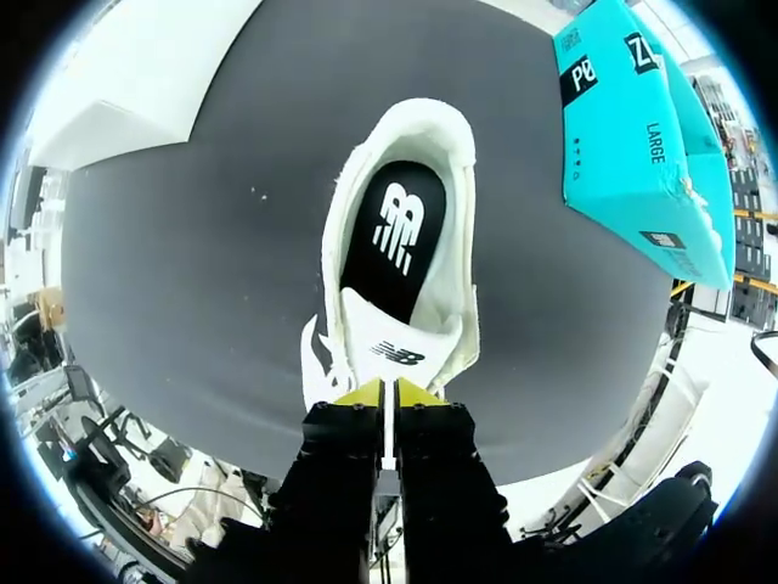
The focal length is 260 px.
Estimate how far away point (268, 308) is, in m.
0.214
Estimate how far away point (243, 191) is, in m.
0.195
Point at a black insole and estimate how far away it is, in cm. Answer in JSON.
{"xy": [401, 213], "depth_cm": 17.1}
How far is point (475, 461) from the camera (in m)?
0.061
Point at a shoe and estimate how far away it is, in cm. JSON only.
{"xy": [398, 242], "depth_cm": 17.5}
